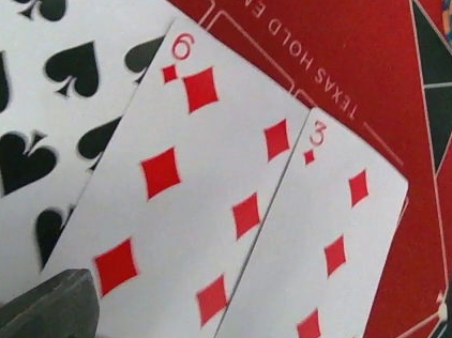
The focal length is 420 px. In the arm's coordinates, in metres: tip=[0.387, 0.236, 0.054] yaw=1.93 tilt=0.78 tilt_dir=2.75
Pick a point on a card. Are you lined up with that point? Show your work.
Card: pixel (296, 317)
Spot straight below the gripper: (212, 271)
Gap right in the picture ≈ 0.033 m
Gap up in the picture ≈ -0.019 m
Picture right, in the arm's axes = (cos(yaw), sin(yaw)) = (cos(1.93), sin(1.93)) = (-0.352, 0.936)
Picture up, in the arm's axes = (-sin(yaw), cos(yaw)) = (-0.936, -0.352)
Move = gap right * picture right + gap up * picture up = 0.033 * (-0.352, 0.936) + (-0.019) * (-0.936, -0.352) = (0.006, 0.038) m
Target = tip + move = (0.387, 0.236) + (0.006, 0.038) = (0.393, 0.274) m
Distance to move = sqrt(0.006^2 + 0.038^2) = 0.038 m
Lined up (within 0.02 m)? 0.038 >= 0.02, so no
